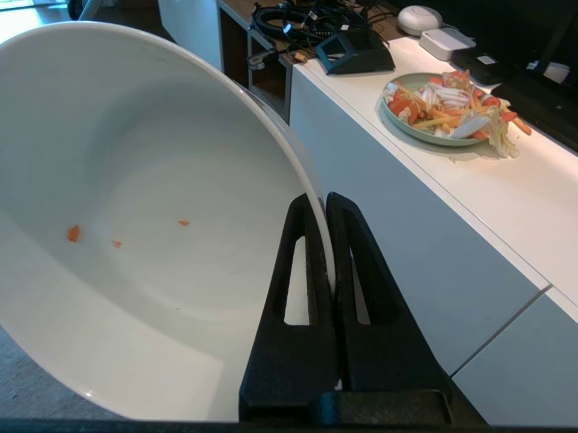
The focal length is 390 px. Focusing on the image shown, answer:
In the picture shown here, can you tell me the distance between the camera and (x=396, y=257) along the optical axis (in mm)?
691

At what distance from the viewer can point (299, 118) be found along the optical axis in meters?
0.814

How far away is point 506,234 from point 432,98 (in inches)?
9.96

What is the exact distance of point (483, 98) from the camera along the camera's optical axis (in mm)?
648

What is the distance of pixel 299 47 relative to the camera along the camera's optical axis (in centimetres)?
79.2

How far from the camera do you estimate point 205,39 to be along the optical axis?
3.963 ft

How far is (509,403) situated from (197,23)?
4.212ft

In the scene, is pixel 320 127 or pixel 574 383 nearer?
pixel 574 383

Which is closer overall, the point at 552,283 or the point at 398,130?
the point at 552,283

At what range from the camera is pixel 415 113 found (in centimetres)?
61.9

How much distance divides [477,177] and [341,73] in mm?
325

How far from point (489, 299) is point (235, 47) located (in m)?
0.911

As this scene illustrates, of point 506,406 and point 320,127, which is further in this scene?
point 320,127

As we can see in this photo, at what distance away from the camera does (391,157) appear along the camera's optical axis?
1.978 ft

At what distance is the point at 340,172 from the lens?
75.4cm

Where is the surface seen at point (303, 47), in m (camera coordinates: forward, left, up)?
(0.784, -0.030, 0.340)

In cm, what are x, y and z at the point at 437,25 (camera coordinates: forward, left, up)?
(85.3, -32.7, 42.1)
